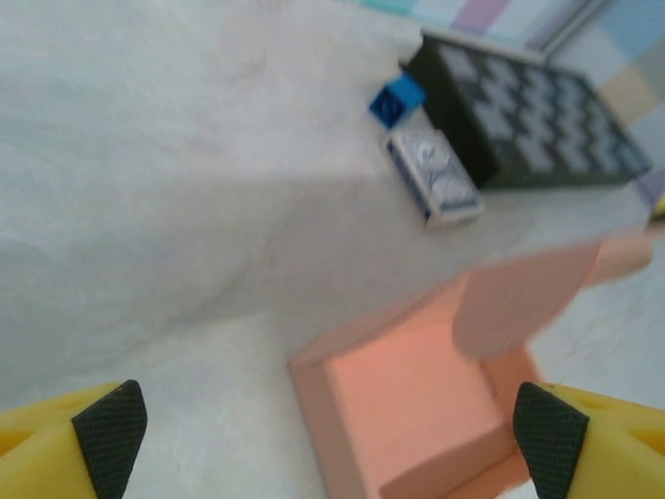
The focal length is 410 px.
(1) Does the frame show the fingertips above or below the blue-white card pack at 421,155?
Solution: below
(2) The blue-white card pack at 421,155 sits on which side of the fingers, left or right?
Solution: right
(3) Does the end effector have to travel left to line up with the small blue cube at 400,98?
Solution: no
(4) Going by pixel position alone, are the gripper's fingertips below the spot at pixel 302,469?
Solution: no
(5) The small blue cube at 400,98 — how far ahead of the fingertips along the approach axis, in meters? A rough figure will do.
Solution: 0.32 meters
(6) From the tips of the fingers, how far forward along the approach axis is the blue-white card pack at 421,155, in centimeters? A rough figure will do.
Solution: 29 centimeters
